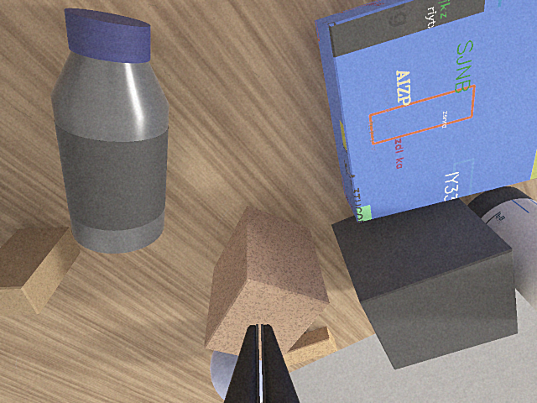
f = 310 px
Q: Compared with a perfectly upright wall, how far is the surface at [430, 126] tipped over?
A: 90°
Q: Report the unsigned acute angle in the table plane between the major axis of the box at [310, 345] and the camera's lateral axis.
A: 26°
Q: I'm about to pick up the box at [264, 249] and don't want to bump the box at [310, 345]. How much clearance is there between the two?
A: 7.2 centimeters
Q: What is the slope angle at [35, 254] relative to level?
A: 90°
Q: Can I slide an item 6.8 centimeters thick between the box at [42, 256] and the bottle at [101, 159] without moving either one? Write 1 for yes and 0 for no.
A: 0
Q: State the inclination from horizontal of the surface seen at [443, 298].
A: 0°
